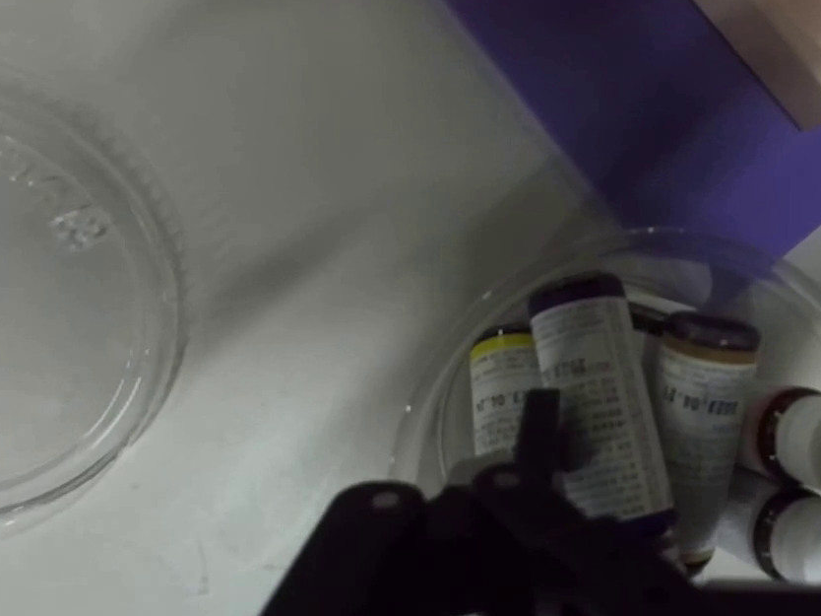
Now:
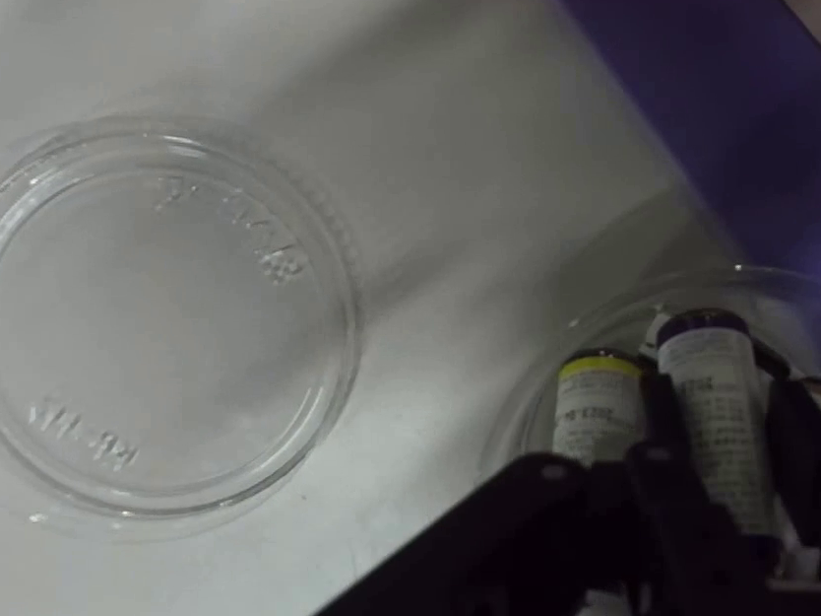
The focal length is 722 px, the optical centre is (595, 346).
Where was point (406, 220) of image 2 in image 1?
[225, 171]
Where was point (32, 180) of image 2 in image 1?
out of view
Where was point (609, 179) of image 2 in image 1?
[454, 119]
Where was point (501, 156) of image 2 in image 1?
[330, 96]
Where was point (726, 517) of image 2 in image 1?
on the gripper
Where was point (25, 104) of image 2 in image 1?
out of view
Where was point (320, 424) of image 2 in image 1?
[144, 404]
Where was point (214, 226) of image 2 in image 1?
out of view
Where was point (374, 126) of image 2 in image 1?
[177, 64]
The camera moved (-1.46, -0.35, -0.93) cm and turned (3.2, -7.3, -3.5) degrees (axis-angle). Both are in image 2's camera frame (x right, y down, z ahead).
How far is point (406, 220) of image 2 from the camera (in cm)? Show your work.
In image 1: (225, 171)
Lens distortion: small
Corrected for the turn = (225, 171) rotated by (-3.2, 7.3, 3.5) degrees = (347, 203)
Shift in x = 347 - 406 = -59 px
Pixels from centre = 347 - 595 = -248 px
Depth = (focal length × move right - pixels from centre × move ahead) / shift = (722 × (-1.46) - (-248) × (-0.93)) / (-59) = (-1054.12 - 230.64) / (-59) = -1284.76 / (-59) = 21.8 cm
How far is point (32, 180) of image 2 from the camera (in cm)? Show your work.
In image 1: out of view, so can't triangulate
Depth by eye ≈ 21.1 cm
